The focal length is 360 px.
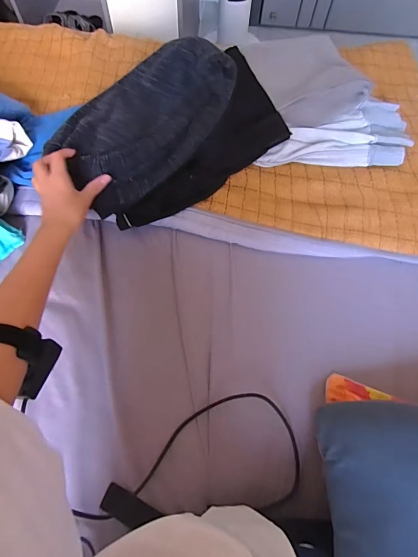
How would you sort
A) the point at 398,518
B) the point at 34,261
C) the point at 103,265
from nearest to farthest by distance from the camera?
1. the point at 398,518
2. the point at 34,261
3. the point at 103,265

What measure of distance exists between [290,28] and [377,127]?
1366mm

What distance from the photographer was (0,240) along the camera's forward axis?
61.4 centimetres

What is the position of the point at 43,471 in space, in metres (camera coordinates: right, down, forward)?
(-0.136, 0.156, 0.307)

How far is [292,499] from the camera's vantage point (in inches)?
20.89

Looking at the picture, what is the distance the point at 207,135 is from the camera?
666 mm

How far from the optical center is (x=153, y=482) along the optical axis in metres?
0.52

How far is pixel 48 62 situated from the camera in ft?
2.67

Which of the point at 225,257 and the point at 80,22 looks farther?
the point at 80,22

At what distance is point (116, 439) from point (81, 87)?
72.6 cm

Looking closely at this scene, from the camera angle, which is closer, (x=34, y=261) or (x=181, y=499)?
(x=34, y=261)

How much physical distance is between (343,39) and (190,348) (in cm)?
183.4

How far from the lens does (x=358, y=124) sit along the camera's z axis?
70.4 centimetres

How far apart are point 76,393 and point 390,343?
499mm

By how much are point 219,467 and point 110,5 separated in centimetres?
146.2

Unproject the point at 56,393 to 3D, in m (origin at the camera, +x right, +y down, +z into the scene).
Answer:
(-0.231, 0.171, 0.555)

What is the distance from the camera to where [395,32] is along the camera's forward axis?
65.03 inches

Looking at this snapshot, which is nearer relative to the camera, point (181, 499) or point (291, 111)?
point (181, 499)

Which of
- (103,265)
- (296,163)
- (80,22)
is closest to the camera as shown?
(103,265)

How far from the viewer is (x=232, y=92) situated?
0.66 m

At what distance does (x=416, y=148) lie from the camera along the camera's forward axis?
2.353ft

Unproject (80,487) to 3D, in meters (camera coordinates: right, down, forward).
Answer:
(-0.174, 0.279, 0.510)

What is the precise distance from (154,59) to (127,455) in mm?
723
